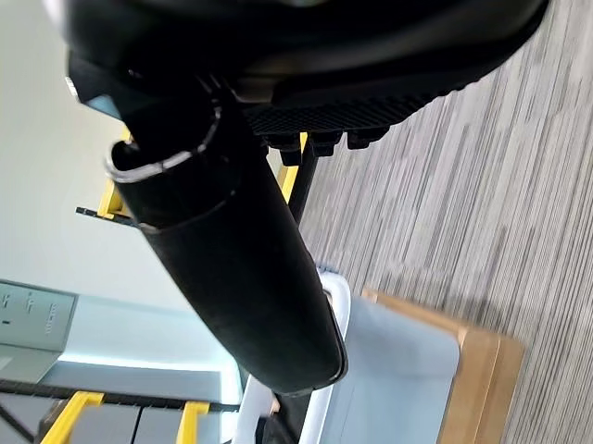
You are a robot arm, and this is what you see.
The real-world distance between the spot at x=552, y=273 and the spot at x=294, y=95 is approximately 743 millimetres.
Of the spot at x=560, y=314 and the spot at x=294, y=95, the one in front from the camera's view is the spot at x=294, y=95.
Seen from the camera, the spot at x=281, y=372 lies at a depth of 81 millimetres.
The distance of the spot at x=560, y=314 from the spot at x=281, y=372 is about 706 millimetres.
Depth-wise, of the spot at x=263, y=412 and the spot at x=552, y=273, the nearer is the spot at x=552, y=273.
